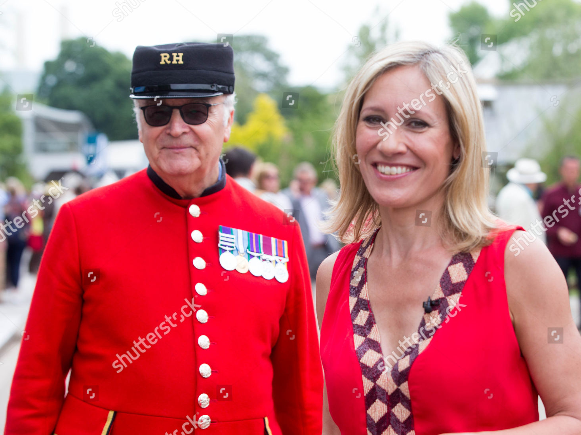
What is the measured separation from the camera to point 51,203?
10.9 meters

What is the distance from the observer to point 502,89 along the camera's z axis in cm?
3183

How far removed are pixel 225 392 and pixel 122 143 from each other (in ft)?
80.4

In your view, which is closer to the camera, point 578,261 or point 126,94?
point 578,261

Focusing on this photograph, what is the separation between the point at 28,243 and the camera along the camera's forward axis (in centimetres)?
1299

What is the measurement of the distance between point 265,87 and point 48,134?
19198 millimetres

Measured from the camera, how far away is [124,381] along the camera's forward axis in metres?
2.20

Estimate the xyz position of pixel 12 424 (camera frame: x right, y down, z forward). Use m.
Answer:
(-0.96, 0.72, 2.22)

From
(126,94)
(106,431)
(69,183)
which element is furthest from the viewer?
(126,94)

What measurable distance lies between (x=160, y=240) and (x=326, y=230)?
2.04 ft

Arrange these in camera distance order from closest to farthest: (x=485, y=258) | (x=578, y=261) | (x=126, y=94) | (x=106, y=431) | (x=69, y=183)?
(x=485, y=258), (x=106, y=431), (x=578, y=261), (x=69, y=183), (x=126, y=94)

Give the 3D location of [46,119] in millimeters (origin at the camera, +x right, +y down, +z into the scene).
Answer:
(-19845, -7987, 52081)

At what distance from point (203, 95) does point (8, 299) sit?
9.67 metres

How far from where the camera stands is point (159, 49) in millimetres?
2413

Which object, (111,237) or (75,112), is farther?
(75,112)

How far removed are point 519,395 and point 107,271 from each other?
141 centimetres

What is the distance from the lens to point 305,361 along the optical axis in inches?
99.1

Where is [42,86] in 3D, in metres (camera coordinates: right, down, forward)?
(-20.65, -10.93, 53.24)

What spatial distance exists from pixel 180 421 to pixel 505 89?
1271 inches

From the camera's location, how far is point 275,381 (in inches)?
102

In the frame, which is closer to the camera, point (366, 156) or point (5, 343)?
point (366, 156)

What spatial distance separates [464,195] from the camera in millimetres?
1942

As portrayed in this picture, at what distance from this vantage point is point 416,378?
5.75ft
